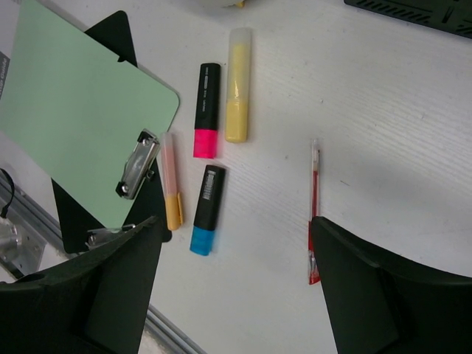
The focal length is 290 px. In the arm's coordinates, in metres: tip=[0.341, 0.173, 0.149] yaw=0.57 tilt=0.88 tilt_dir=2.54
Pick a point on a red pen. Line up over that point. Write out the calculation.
Red pen: at (315, 158)
Spot straight below the gripper: (304, 193)
Offset right in the image ≈ 0.011 m
Offset up in the image ≈ 0.034 m
Image right, in the arm's axes = (cos(yaw), sin(yaw)) = (cos(0.57), sin(0.57)) = (0.842, 0.540)
Image up, in the arm's axes = (-sin(yaw), cos(yaw)) = (-0.540, 0.842)
Move = offset right × image right + offset up × image up = 0.011 × (0.842, 0.540) + 0.034 × (-0.540, 0.842) = (-0.009, 0.035) m
Target = tip + move = (0.341, 0.173) + (-0.009, 0.035) = (0.332, 0.208) m
Length of the move = √((-0.009)² + 0.035²) = 0.036 m
Lined up before the move (within 0.02 m)? 0.036 ≥ 0.02, so no
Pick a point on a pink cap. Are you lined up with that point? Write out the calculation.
Pink cap: at (205, 138)
Spot straight below the gripper: (304, 193)
Offset right in the image ≈ -0.106 m
Offset up in the image ≈ 0.059 m
Image right, in the arm's axes = (cos(yaw), sin(yaw)) = (cos(0.57), sin(0.57)) = (0.842, 0.540)
Image up, in the arm's axes = (-sin(yaw), cos(yaw)) = (-0.540, 0.842)
Move = offset right × image right + offset up × image up = -0.106 × (0.842, 0.540) + 0.059 × (-0.540, 0.842) = (-0.121, -0.008) m
Target = tip + move = (0.341, 0.173) + (-0.121, -0.008) = (0.220, 0.165) m
Length of the move = √((-0.121)² + (-0.008)²) = 0.121 m
Lined up (within 0.02 m)? 0.121 ≥ 0.02, so no
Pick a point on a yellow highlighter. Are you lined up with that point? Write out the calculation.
Yellow highlighter: at (240, 36)
Spot straight below the gripper: (304, 193)
Offset right in the image ≈ -0.063 m
Offset up in the image ≈ 0.161 m
Image right, in the arm's axes = (cos(yaw), sin(yaw)) = (cos(0.57), sin(0.57)) = (0.842, 0.540)
Image up, in the arm's axes = (-sin(yaw), cos(yaw)) = (-0.540, 0.842)
Move = offset right × image right + offset up × image up = -0.063 × (0.842, 0.540) + 0.161 × (-0.540, 0.842) = (-0.140, 0.102) m
Target = tip + move = (0.341, 0.173) + (-0.140, 0.102) = (0.201, 0.275) m
Length of the move = √((-0.140)² + 0.102²) = 0.173 m
Lined up (within 0.02 m)? 0.173 ≥ 0.02, so no
